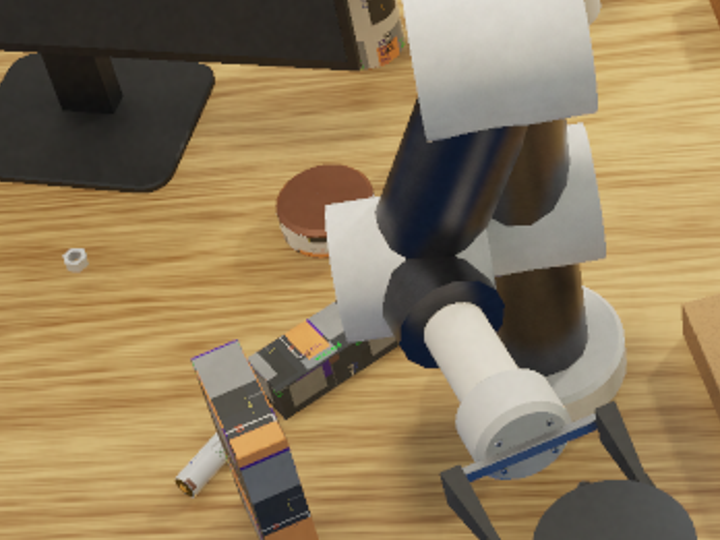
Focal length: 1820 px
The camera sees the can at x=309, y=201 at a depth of 1.55 metres.
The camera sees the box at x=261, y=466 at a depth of 1.22 metres.
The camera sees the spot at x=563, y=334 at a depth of 1.36 metres.
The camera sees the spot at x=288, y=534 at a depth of 1.28 metres.
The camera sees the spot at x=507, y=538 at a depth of 1.34 metres.
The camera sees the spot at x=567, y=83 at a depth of 1.10 metres.
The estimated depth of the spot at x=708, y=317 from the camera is 1.40 metres.
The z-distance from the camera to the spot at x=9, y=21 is 1.63 metres.
